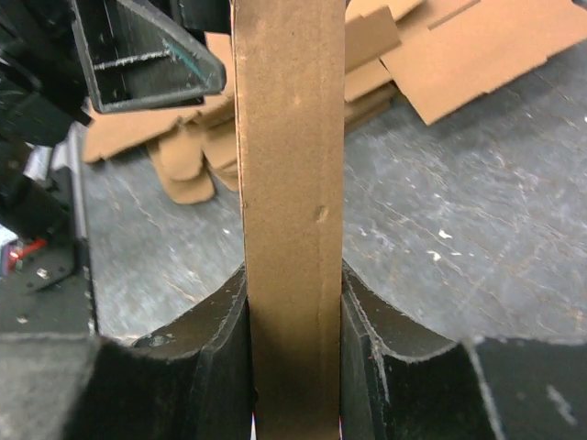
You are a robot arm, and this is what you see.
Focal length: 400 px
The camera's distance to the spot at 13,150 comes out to 425 millimetres.
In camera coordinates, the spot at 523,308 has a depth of 318 millimetres.
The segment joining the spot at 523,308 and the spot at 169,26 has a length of 325 millimetres.
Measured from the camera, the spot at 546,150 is 394 millimetres away.
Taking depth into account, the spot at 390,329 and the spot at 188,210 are 419 millimetres apart.
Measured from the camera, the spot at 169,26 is 199 millimetres away.
